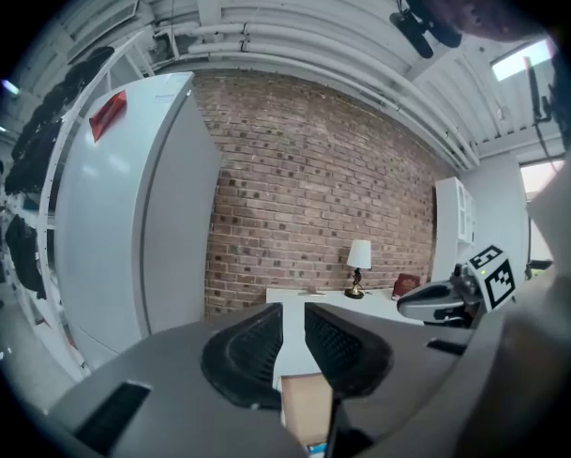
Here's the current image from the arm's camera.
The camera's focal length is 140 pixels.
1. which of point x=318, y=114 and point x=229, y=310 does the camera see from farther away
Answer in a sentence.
Point x=318, y=114 is farther.
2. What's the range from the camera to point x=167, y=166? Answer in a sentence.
Its depth is about 0.319 m.
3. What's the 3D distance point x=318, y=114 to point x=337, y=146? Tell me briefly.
About 0.331 m apart.
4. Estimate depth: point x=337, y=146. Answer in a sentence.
The depth is 0.966 m.
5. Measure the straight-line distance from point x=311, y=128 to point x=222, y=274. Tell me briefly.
Just about 1.213 m.
